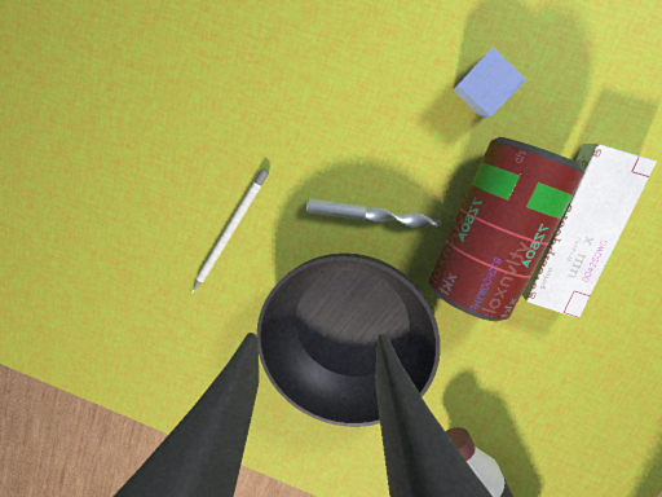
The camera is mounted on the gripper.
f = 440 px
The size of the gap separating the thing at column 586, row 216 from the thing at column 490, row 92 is 6.8cm.
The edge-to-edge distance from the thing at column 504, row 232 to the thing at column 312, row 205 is 1.0cm.
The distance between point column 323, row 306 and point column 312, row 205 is 9.2cm.
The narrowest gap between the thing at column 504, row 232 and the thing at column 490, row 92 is 1.5cm.
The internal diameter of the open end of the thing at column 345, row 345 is 14.3cm.
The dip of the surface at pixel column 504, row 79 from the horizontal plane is 0 degrees.
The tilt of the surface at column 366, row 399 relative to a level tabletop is 60 degrees.
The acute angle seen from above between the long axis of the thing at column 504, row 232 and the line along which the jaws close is 71 degrees.
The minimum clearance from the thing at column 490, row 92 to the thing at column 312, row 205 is 8.3cm.
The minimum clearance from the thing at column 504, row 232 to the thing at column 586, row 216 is 0.5cm.
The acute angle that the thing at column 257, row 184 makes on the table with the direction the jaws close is 57 degrees.
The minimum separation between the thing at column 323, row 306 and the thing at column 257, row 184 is 6.6cm.
